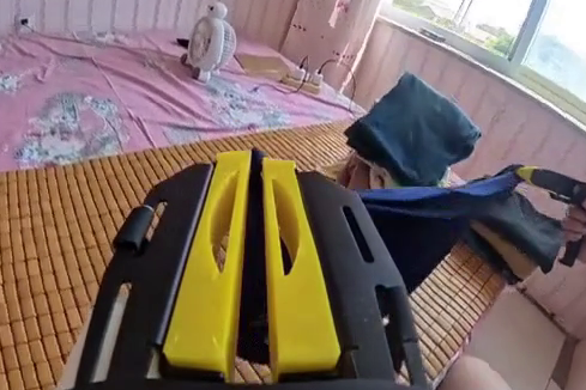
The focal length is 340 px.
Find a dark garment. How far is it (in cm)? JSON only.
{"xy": [412, 130], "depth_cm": 74.6}
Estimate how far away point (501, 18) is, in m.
1.390
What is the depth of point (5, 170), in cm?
62.7
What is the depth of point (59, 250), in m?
0.517
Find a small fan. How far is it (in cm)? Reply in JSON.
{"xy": [212, 40], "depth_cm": 120.0}
